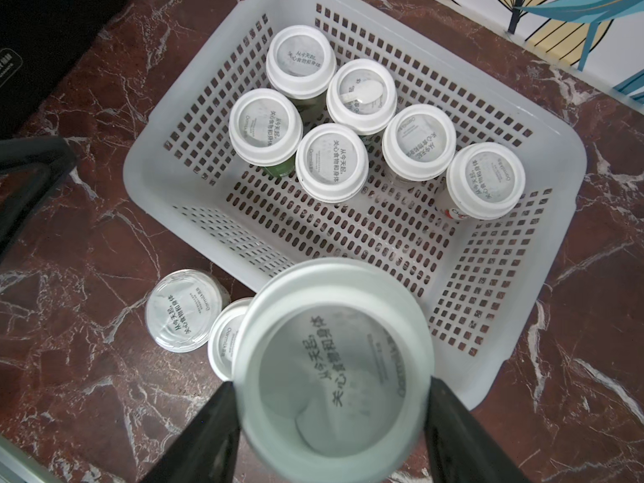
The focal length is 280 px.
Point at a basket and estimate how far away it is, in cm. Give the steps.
Pixel: (550, 128)
Opposite edges: (182, 72), (544, 281)
Apparent span = √((544 - 182)² + (281 - 72)²) = 418 px
True span ≈ 35.7 cm
Distance from the camera = focal length × true span / apparent span = 280 × 35.7 / 418 = 23.9 cm
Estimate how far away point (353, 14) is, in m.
0.281
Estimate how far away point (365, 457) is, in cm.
9.0
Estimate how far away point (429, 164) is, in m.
0.269
